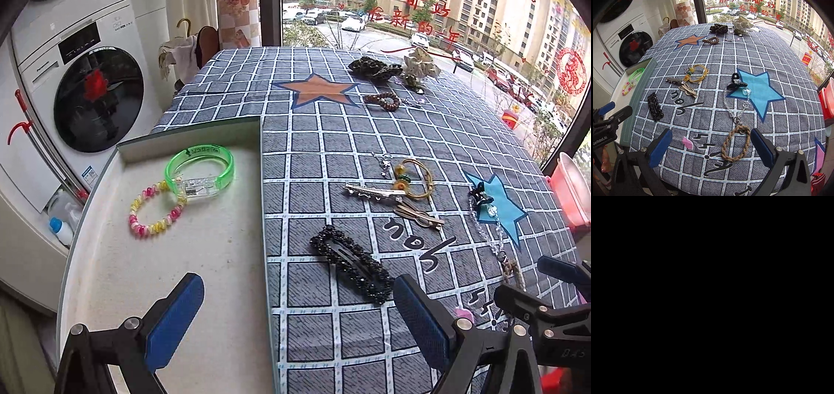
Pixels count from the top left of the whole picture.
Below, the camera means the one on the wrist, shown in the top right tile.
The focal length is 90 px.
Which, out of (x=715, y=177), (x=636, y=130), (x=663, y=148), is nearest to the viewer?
(x=663, y=148)

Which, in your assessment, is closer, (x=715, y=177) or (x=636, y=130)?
(x=715, y=177)

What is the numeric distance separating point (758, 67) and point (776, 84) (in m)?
0.067

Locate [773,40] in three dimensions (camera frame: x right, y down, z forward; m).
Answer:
(0.307, -0.305, 0.295)

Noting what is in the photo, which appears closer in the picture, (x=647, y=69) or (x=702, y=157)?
(x=702, y=157)

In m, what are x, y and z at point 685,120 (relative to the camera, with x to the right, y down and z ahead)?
(-0.049, 0.034, 0.169)

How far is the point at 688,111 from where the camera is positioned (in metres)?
0.176

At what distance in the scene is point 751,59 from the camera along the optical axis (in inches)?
9.06

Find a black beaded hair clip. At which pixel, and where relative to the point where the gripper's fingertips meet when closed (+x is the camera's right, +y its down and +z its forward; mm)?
(655, 106), offset (-128, -28, 55)

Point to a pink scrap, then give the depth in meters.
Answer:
(687, 142), 0.147 meters

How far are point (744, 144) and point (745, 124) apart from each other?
3.4cm

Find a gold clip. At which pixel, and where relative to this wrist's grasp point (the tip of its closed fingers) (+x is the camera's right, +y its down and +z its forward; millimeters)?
(688, 91), offset (-51, -62, 70)

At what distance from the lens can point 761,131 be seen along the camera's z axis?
141 millimetres

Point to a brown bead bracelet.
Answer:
[711,41]

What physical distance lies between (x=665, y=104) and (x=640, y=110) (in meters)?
0.086

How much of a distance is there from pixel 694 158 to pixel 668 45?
1.513 feet

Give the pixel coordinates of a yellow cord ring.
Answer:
(698, 74)

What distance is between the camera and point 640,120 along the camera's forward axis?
0.592 feet

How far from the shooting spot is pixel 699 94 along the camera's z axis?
0.191 m

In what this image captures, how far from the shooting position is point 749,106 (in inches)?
6.57

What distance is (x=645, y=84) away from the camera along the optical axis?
0.749 feet

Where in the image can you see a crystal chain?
[733,105]

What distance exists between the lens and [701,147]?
0.142 m
